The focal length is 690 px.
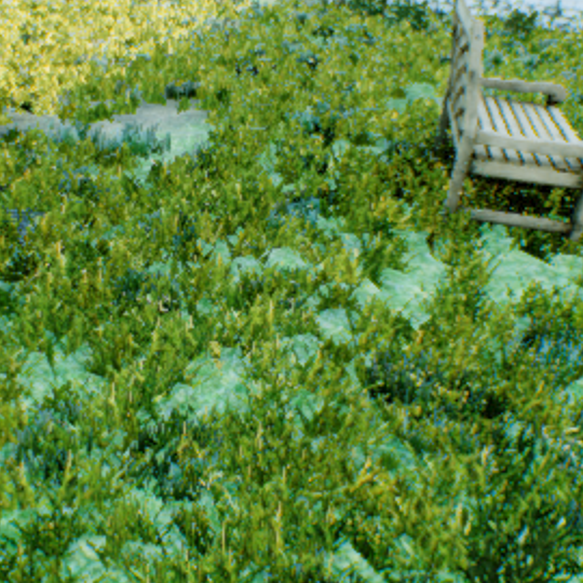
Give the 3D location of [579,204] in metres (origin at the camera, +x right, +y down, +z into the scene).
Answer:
(1.83, -0.59, 4.77)

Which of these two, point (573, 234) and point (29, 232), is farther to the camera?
point (573, 234)

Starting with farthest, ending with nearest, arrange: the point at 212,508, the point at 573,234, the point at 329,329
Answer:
the point at 573,234 > the point at 329,329 > the point at 212,508

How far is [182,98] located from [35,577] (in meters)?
5.29

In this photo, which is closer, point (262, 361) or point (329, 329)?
point (262, 361)

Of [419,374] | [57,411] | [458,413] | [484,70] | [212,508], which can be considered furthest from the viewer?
[484,70]

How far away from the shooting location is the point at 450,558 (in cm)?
257

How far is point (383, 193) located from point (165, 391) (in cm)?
288

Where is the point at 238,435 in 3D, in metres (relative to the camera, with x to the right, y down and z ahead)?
(-0.22, 0.55, 2.73)

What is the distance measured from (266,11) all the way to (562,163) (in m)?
7.87

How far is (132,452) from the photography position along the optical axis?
2.64 m

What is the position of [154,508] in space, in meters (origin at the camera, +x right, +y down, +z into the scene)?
(-0.53, 0.81, 2.61)

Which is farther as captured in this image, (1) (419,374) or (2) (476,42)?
(2) (476,42)

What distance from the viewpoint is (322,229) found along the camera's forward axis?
178 inches

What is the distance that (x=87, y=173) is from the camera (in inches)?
198

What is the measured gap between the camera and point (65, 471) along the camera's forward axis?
246 cm

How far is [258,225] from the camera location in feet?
14.1

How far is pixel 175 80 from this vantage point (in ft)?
24.2

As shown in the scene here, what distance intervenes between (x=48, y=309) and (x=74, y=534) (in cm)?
130

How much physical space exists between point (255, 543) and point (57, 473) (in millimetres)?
798

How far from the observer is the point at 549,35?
11640 mm

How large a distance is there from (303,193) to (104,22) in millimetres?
6041

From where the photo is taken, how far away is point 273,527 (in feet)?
8.03
